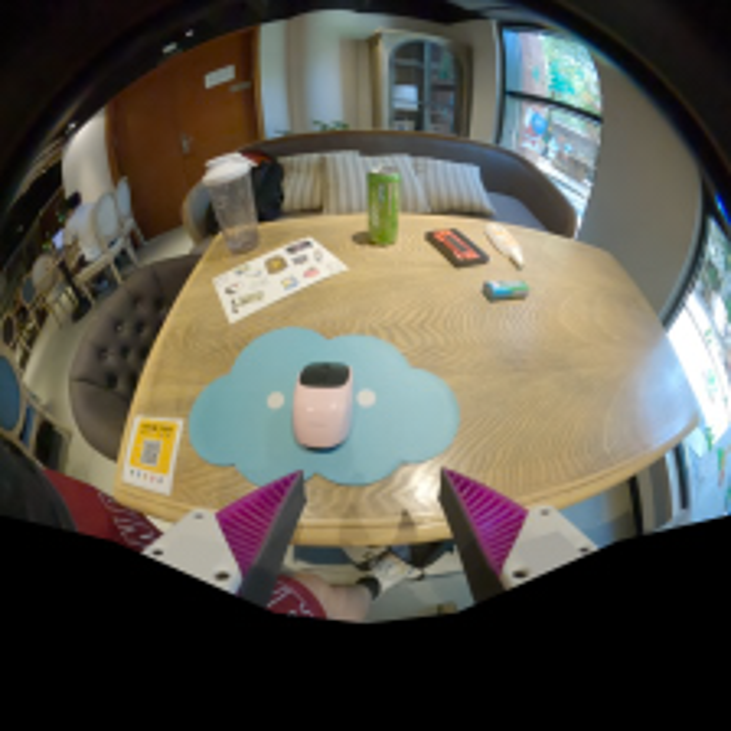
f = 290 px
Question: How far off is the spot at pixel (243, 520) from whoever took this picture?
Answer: It's roughly 95 mm from the lens.

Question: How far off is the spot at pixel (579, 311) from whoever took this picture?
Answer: It's roughly 414 mm from the lens.

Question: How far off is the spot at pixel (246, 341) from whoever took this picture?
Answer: It's roughly 373 mm from the lens.

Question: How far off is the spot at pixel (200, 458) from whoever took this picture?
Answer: It's roughly 272 mm from the lens.

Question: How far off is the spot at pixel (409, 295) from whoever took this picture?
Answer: It's roughly 423 mm from the lens.

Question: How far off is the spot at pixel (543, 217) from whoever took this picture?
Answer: It's roughly 1084 mm from the lens.

